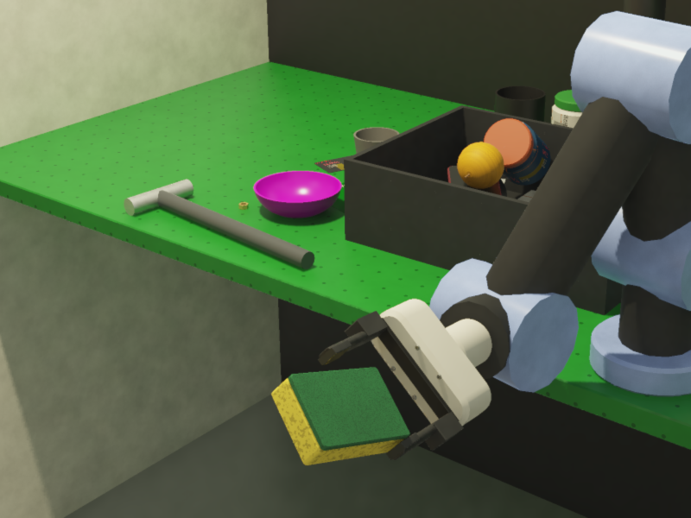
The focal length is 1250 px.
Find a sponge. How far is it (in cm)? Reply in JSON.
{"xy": [339, 414], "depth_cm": 104.8}
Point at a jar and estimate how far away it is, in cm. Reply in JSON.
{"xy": [519, 151], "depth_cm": 172.9}
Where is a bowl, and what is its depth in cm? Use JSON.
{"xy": [297, 192], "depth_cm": 188.9}
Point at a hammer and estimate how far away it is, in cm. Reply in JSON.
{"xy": [217, 222], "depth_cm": 176.5}
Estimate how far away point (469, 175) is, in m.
1.687
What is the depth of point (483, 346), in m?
1.241
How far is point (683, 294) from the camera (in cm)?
129.3
